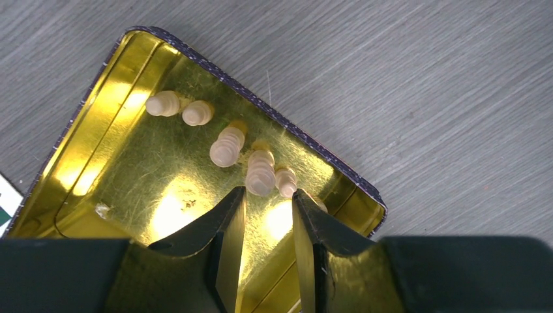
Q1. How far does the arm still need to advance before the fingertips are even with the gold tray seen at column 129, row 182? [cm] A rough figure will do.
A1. 4 centimetres

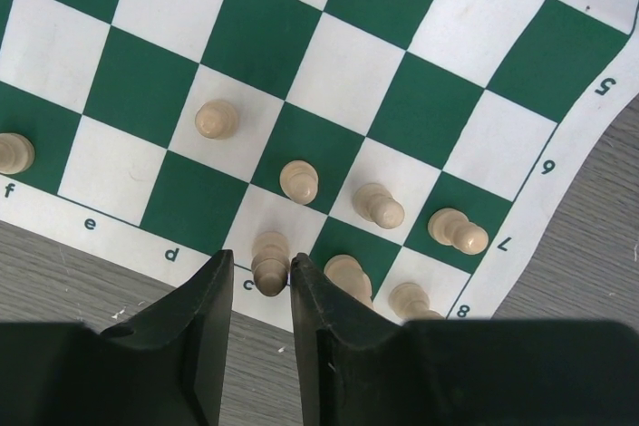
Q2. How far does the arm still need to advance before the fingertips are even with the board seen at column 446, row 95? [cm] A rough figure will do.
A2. 6 centimetres

